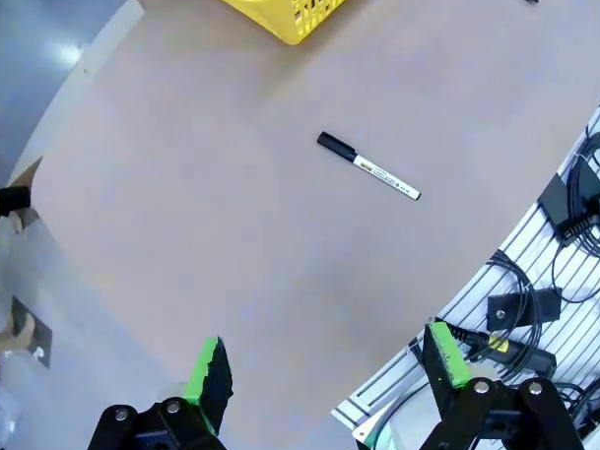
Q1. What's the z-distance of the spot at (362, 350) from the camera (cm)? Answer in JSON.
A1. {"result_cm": 42.6}

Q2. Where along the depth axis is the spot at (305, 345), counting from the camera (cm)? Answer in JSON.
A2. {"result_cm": 43.6}

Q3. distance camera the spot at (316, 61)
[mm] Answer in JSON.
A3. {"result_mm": 414}

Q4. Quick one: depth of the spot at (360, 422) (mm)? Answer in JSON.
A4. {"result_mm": 574}

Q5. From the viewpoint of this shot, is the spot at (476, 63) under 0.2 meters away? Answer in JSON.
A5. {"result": false}

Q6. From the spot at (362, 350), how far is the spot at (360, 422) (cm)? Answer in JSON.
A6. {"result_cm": 25.2}

